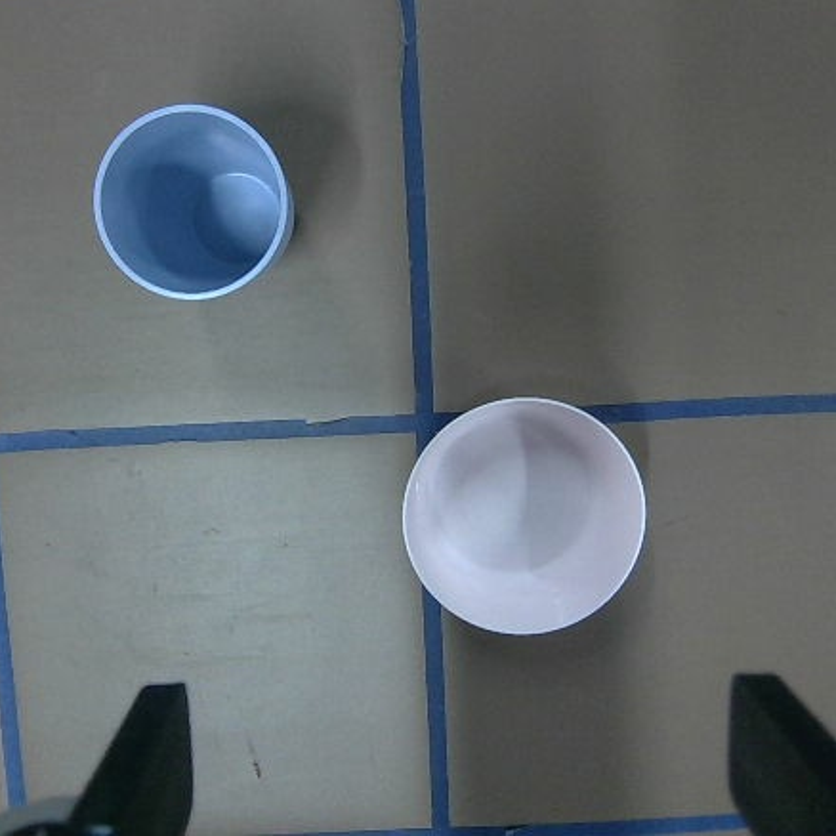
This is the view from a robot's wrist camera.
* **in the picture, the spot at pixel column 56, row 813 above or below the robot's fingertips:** Below.
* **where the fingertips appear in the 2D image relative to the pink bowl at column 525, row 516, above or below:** Below.
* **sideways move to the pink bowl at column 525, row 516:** Right: 0.061 m.
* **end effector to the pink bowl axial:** 0.315 m.
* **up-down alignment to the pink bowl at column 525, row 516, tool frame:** Down: 0.051 m.
